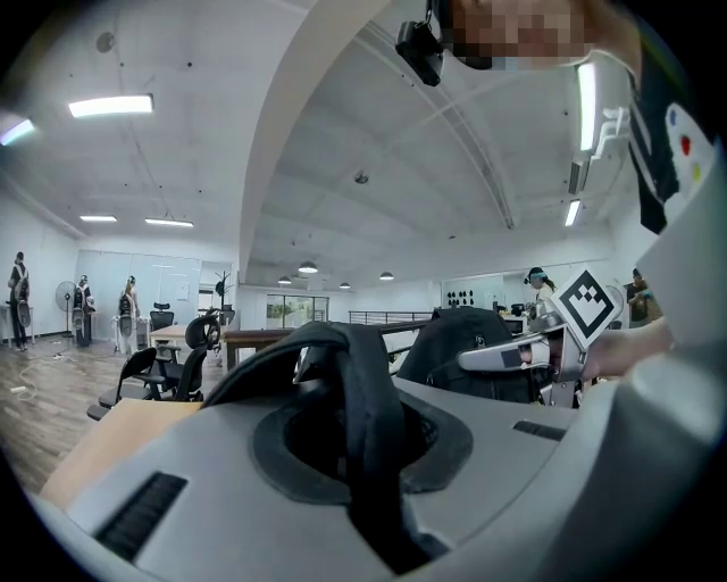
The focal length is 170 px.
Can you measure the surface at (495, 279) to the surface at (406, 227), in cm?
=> 411.5 cm
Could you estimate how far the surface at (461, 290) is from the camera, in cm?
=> 645.8 cm
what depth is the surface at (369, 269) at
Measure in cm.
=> 696.8 cm
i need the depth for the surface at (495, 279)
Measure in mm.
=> 5660 mm
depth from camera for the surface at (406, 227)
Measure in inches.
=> 202.2 in
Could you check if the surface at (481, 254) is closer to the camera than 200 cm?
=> no
